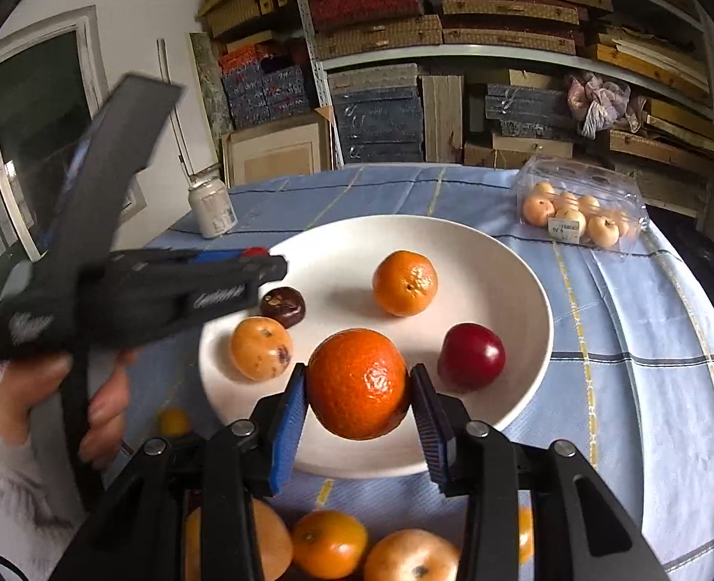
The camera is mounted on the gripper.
[request] depth from camera for the surface at x=293, y=86
[reply] Roughly 119.6 cm
[request] Is it the white jar at x=212, y=208 or the deep orange mandarin at x=359, y=384 that's closer to the camera?
[reply] The deep orange mandarin
[request] So how far is the surface at x=455, y=332 from the surface at x=144, y=421?
[reply] Roughly 25.3 cm
[request] Taking depth into account, what's the distance between the white jar at x=212, y=208 and the surface at x=293, y=86?
[reply] Roughly 117.3 cm
